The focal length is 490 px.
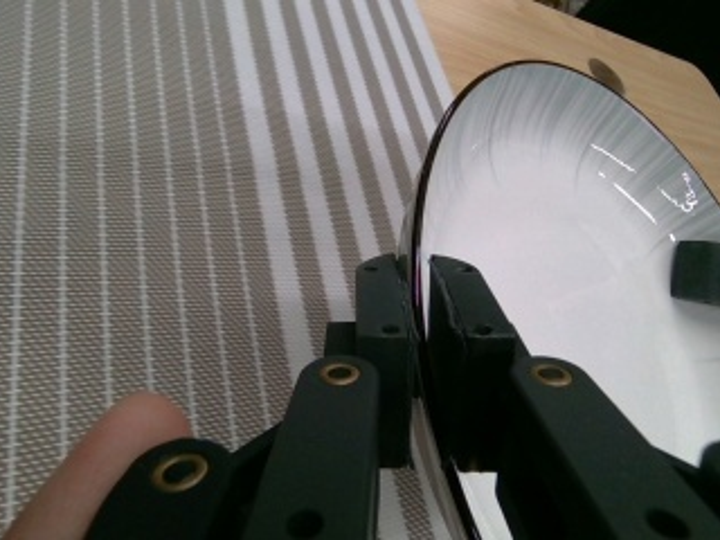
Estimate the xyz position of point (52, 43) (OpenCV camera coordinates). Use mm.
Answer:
(-130, -96, 209)

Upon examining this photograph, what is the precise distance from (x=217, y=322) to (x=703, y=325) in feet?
0.644

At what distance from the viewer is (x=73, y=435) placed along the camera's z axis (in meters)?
0.152

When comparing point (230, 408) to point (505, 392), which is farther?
point (230, 408)

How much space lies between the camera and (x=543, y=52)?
0.429 meters

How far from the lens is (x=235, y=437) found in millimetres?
173

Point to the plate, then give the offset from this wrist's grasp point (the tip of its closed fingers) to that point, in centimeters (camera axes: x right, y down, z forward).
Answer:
(613, 259), offset (9.1, -1.2, 8.2)

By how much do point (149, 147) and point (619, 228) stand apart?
20.0 centimetres

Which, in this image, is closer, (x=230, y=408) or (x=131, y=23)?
(x=230, y=408)

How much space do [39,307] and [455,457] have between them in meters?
0.149

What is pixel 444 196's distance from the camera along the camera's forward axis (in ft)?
0.531

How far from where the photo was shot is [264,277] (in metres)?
0.205

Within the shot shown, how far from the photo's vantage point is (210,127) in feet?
0.744

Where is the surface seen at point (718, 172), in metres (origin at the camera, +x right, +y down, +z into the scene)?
(0.373, -0.102, 0.495)

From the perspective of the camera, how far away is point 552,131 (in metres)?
0.189

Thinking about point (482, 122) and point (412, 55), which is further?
point (412, 55)

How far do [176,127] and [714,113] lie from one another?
0.631 m

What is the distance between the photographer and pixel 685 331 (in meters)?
0.197

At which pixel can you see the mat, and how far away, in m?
(118,226), 0.187 m
